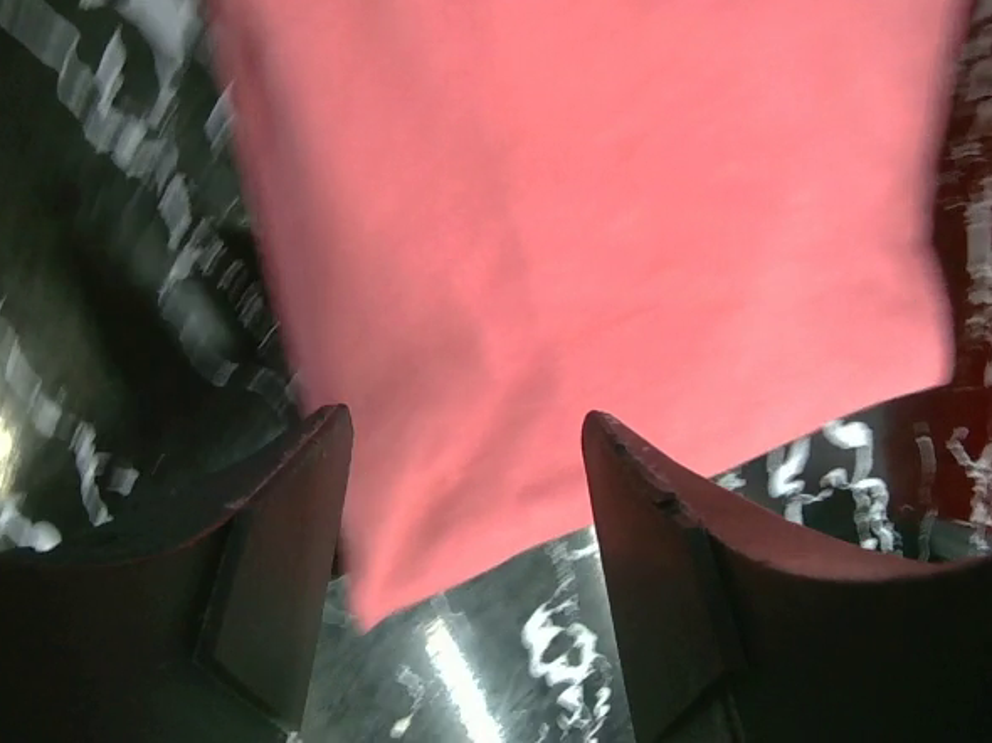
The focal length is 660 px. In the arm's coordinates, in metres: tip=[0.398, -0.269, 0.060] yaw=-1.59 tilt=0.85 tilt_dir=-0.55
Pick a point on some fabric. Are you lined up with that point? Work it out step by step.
Fabric: pixel (567, 179)
Where the gripper would land if lowered straight down: (415, 403)
Gap right in the picture ≈ 0.046 m
Gap up in the picture ≈ 0.060 m
Picture right, in the arm's axes = (cos(yaw), sin(yaw)) = (cos(-1.59), sin(-1.59)) = (-0.019, -1.000)
Picture up, in the arm's axes = (-sin(yaw), cos(yaw)) = (1.000, -0.019)
Move = gap right × picture right + gap up × picture up = 0.046 × (-0.019, -1.000) + 0.060 × (1.000, -0.019) = (0.059, -0.047) m
Target = tip + move = (0.398, -0.269) + (0.059, -0.047) = (0.457, -0.316) m
Length of the move = √(0.059² + (-0.047)²) = 0.075 m
Lined up (within 0.02 m)? 0.075 ≥ 0.02, so no
